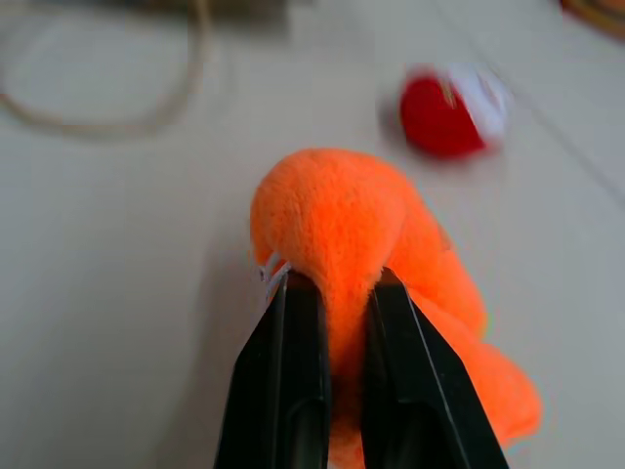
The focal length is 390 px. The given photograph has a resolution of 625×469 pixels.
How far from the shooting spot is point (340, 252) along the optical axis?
0.255 feet

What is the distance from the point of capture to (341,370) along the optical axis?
2.78 inches

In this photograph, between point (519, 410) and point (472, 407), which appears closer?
point (472, 407)

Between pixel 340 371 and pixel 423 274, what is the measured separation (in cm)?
5.0

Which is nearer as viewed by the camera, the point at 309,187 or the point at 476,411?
the point at 476,411

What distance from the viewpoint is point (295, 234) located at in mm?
83

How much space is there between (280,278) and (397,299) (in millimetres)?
24

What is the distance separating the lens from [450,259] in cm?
12.4

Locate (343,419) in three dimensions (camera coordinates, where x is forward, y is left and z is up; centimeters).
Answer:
(7.1, -0.7, -3.5)

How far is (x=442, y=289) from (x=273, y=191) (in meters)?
0.060

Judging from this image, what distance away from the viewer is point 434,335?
6.7 cm

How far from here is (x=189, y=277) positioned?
0.543ft

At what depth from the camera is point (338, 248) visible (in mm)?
78

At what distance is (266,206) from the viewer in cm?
9.5

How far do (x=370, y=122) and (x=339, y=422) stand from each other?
223mm

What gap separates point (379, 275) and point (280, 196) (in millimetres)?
30

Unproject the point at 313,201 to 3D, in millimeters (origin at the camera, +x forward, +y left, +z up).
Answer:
(85, -1, 7)

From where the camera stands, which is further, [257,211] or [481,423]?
[257,211]

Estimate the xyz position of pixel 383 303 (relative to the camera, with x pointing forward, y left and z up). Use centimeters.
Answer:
(7.1, -1.4, -1.3)

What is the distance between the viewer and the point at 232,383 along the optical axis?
6.3cm

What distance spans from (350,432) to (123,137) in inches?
7.72
